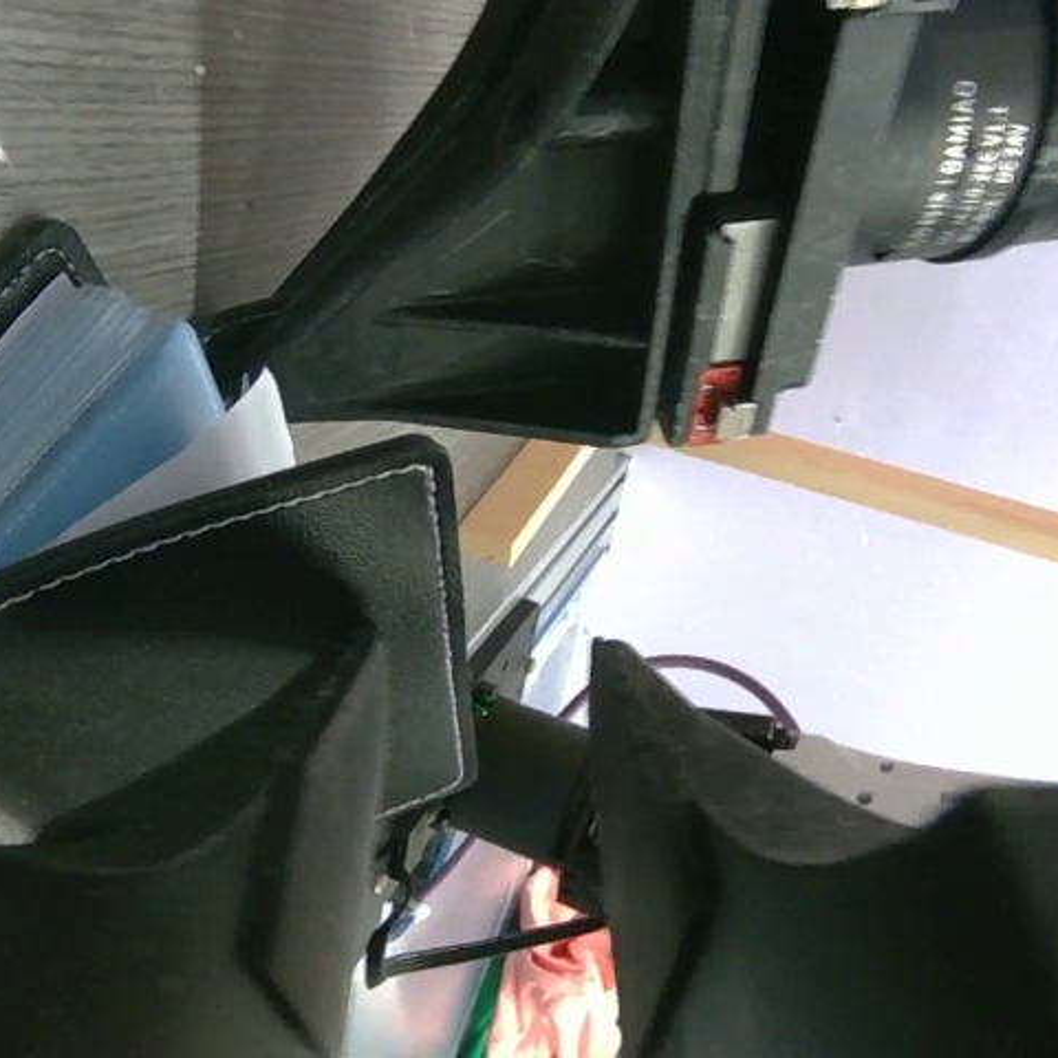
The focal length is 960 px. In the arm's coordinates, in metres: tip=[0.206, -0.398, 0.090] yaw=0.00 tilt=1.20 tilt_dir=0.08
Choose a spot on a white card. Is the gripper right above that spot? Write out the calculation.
White card: pixel (225, 450)
Going straight down, the gripper lands at: (93, 525)
Offset right in the picture ≈ 0.001 m
Offset up in the picture ≈ 0.026 m
Picture right, in the arm's axes = (cos(yaw), sin(yaw)) = (cos(0.00), sin(0.00)) = (1.000, 0.000)
Picture up, in the arm's axes = (-sin(yaw), cos(yaw)) = (0.000, 1.000)
Move = offset right · picture right + offset up · picture up = 0.001 · (1.000, 0.000) + 0.026 · (0.000, 1.000) = (0.001, 0.026) m
New position = tip + move = (0.206, -0.398) + (0.001, 0.026) = (0.207, -0.372) m
Distance to move = √(0.001² + 0.026²) = 0.026 m
Lined up (within 0.02 m)? 0.026 ≥ 0.02, so no
